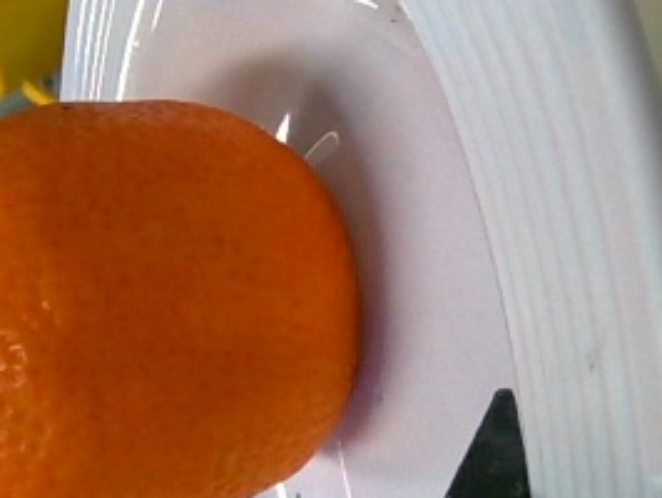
### Distance from camera: which is greater, the spot at 494,217 or the spot at 250,83?
the spot at 250,83

### Say whether the spot at 466,287 sits closer to the lens than the spot at 506,175 does. Return a boolean.
false

### Does the spot at 170,327 lie beyond 300 millimeters of the camera? Return a boolean.
false

### What is the distance between the camera and the spot at 523,240?
77 millimeters

### What depth would a depth sensor at the camera report for the spot at 110,407?
140 millimeters

